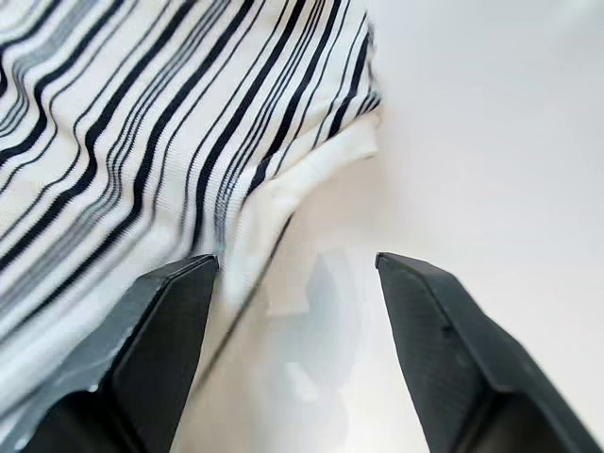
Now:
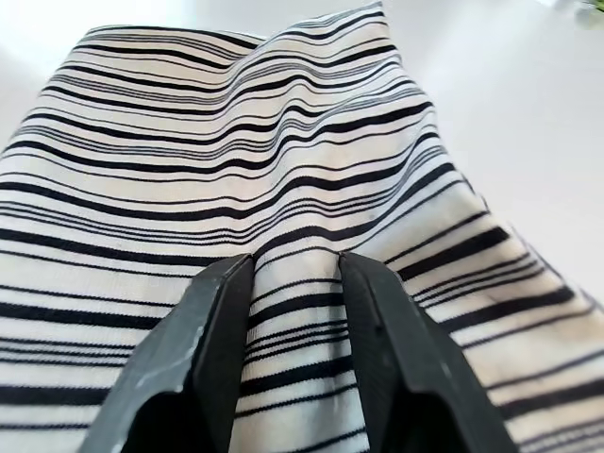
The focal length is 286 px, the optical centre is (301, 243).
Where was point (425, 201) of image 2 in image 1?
moved
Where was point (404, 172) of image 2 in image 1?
moved
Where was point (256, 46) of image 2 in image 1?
out of view
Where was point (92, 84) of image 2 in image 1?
out of view
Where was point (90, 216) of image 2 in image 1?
out of view
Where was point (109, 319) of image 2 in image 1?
out of view
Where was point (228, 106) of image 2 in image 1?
out of view
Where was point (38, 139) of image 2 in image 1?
out of view
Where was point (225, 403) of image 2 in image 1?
on the gripper
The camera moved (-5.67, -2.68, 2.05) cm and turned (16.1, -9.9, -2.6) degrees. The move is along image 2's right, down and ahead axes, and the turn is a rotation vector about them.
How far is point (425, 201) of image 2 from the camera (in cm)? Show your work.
Match in image 1: it moved, so can't triangulate
Depth by eye ~ 9.2 cm
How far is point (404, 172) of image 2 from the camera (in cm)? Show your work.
Match in image 1: it moved, so can't triangulate
Depth by eye ~ 10.6 cm
